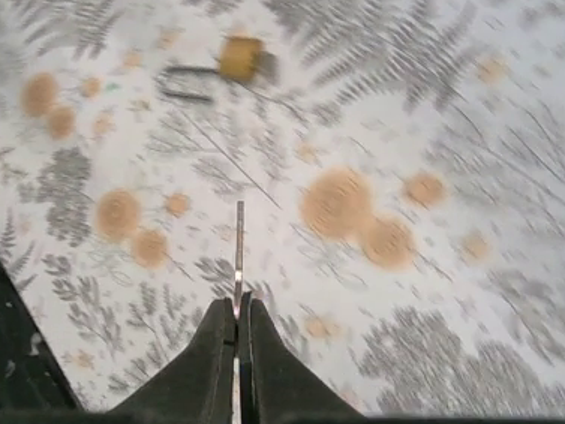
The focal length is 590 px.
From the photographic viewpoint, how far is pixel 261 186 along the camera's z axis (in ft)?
1.317

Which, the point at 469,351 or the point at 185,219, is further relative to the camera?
the point at 185,219

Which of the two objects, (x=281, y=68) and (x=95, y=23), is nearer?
(x=281, y=68)

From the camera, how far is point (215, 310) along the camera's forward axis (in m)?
0.132

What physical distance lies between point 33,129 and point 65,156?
4.8cm

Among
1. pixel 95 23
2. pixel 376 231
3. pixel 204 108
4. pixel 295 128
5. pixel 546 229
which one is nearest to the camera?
pixel 546 229

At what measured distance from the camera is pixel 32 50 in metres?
0.515

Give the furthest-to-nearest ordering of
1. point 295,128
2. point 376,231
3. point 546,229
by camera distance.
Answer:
1. point 295,128
2. point 376,231
3. point 546,229

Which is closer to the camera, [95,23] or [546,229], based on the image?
[546,229]

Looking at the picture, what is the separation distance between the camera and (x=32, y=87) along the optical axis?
50.5cm

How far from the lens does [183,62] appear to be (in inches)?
17.66

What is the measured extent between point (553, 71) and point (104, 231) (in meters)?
0.321

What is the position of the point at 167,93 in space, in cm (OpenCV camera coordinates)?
(-8.8, -9.0, 44.7)

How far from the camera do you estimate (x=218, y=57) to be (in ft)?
1.434

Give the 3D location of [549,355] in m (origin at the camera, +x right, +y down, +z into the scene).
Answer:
(0.141, 0.076, 0.317)

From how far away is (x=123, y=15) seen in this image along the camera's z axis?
0.482 metres

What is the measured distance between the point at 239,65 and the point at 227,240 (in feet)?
0.402

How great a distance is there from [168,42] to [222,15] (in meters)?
0.048

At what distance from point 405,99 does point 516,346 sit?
0.528ft

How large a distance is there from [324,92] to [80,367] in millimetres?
266

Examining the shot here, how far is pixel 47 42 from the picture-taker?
0.509 meters

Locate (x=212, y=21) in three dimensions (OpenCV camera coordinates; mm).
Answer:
(-53, -143, 446)

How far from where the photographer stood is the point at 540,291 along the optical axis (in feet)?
1.066
